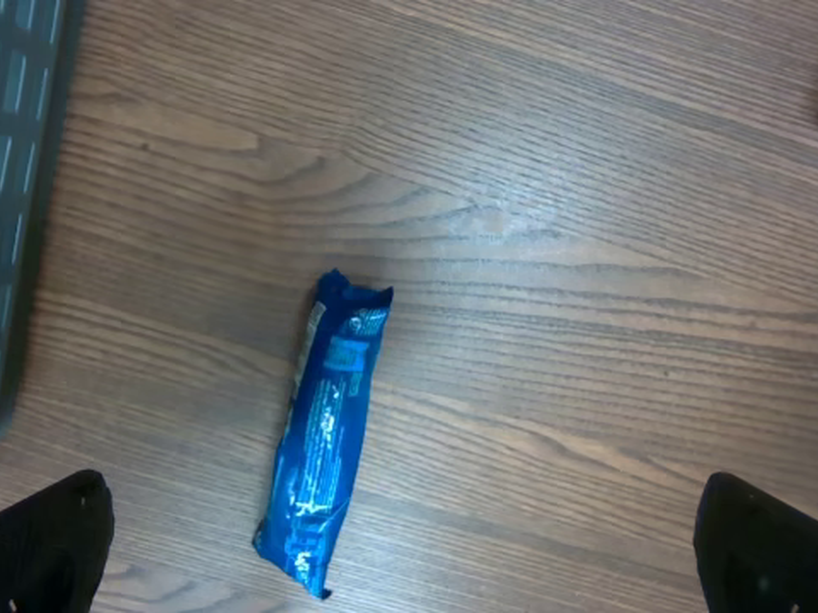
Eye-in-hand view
the blue packet L-R distance from jaws: Left: 0.04m
fingers to the blue packet forward along the gripper's pointing direction: 0.17m
